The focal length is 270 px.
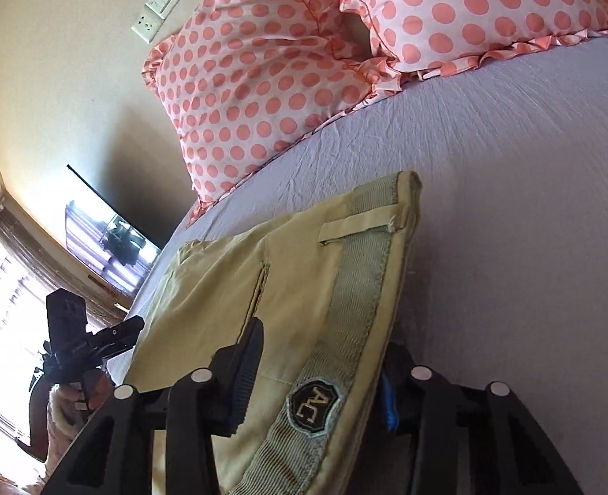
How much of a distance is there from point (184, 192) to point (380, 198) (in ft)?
3.108

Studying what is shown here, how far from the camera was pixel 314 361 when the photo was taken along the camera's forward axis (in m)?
0.101

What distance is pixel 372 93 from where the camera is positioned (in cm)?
32.7

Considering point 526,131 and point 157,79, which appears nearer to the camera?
point 526,131

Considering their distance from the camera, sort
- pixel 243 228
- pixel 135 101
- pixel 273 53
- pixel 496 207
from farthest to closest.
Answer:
1. pixel 135 101
2. pixel 273 53
3. pixel 243 228
4. pixel 496 207

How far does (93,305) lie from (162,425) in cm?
355.2

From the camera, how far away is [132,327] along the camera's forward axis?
26.8 cm

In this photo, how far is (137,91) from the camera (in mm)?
595

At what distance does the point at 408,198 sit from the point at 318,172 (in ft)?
0.636

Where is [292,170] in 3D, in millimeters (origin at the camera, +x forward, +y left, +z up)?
(353, 16, 102)

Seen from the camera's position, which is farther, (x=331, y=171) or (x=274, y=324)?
(x=331, y=171)

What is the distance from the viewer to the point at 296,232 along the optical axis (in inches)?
6.84

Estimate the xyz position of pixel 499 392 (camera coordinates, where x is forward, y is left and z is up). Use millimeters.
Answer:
(58, -60, -44)

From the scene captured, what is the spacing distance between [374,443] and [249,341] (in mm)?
68

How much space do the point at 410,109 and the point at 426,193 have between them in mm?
149

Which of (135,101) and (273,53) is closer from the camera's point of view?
(273,53)

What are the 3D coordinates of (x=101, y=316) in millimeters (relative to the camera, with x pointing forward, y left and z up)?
(2564, 2483, -825)

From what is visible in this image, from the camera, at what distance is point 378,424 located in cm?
9.3

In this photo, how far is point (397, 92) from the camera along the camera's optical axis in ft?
0.979

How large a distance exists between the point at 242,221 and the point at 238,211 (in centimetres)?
4.8

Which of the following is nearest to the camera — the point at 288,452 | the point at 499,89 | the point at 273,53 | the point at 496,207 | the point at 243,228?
the point at 288,452

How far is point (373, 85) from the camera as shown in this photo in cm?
32.4

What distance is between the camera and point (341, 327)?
10.3cm
